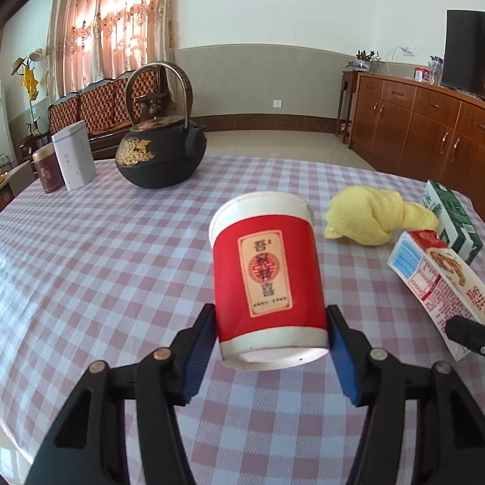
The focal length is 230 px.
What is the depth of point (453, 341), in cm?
11.3
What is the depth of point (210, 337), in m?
0.101
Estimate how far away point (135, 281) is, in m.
0.185
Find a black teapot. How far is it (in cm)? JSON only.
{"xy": [161, 151], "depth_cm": 26.1}
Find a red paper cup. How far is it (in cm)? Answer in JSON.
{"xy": [268, 288], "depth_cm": 9.8}
